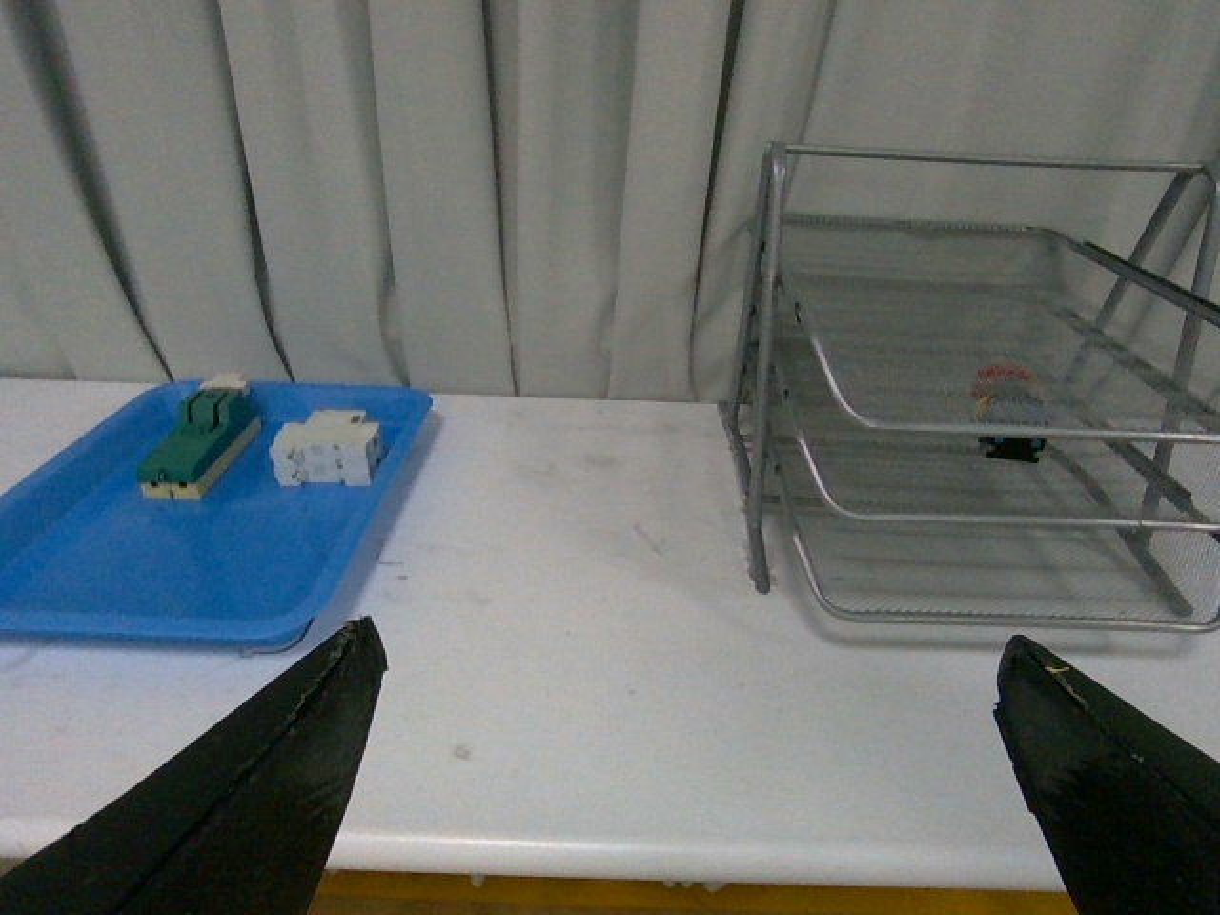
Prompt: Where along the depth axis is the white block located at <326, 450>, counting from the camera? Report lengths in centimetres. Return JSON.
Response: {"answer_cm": 59.3}

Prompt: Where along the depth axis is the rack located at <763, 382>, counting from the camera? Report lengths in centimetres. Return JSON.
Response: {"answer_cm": 50.7}

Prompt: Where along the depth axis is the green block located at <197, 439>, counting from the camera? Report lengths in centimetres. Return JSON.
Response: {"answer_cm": 60.6}

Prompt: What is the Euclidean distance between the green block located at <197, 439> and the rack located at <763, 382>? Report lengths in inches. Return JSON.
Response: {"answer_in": 17.5}

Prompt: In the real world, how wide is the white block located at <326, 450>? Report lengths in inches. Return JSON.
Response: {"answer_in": 3.4}

